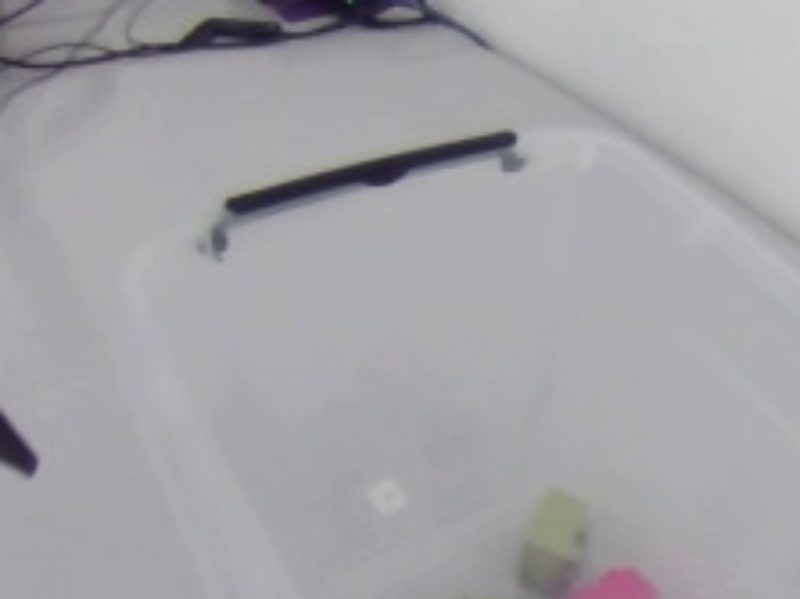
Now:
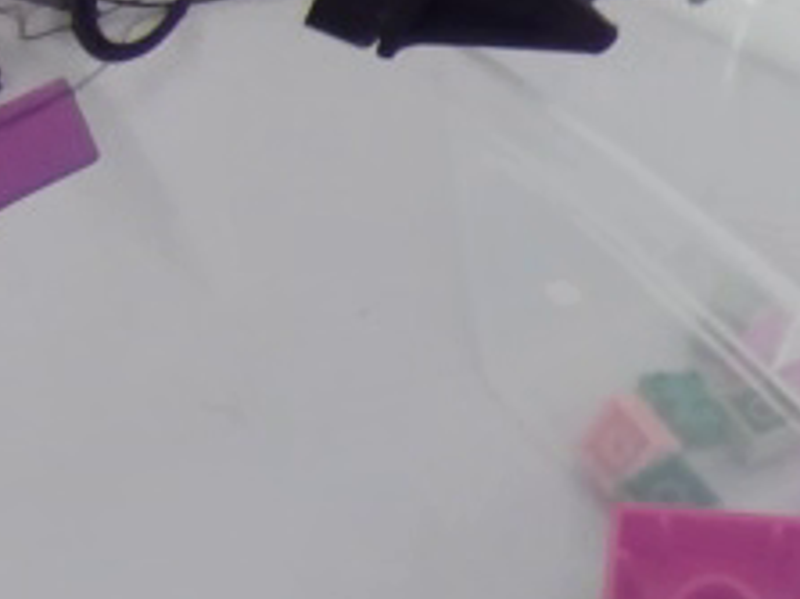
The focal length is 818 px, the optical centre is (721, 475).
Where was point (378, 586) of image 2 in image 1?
out of view
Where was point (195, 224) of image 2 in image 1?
[26, 380]
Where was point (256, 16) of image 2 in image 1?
[134, 91]
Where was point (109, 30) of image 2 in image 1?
out of view
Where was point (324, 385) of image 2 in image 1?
out of view
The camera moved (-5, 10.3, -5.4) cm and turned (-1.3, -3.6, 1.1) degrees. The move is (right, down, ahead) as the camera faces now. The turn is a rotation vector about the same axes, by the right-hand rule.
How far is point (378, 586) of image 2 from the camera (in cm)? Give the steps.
Match in image 1: out of view, so can't triangulate
Depth by eye ≈ 30.0 cm
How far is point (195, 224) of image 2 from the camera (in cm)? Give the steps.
Match in image 1: (26, 380)
Lens distortion: too large to triangulate
Depth by eye ≈ 42.1 cm
